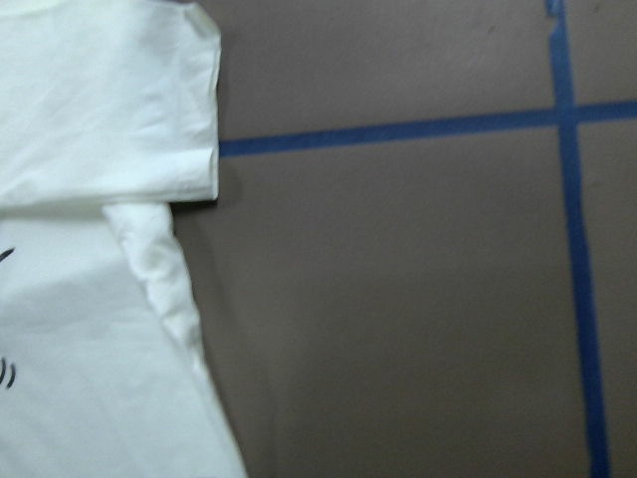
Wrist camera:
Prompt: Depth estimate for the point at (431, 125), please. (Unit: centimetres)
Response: 23.9 centimeters

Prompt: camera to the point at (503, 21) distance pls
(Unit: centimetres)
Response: 23.7 centimeters

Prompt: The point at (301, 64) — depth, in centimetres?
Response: 25.3 centimeters

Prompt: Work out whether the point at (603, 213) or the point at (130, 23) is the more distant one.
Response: the point at (130, 23)

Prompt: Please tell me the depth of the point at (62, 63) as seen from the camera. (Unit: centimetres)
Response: 27.1 centimeters

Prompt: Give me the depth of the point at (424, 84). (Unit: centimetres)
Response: 24.1 centimeters

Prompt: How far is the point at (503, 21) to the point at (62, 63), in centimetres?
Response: 24.9 centimeters

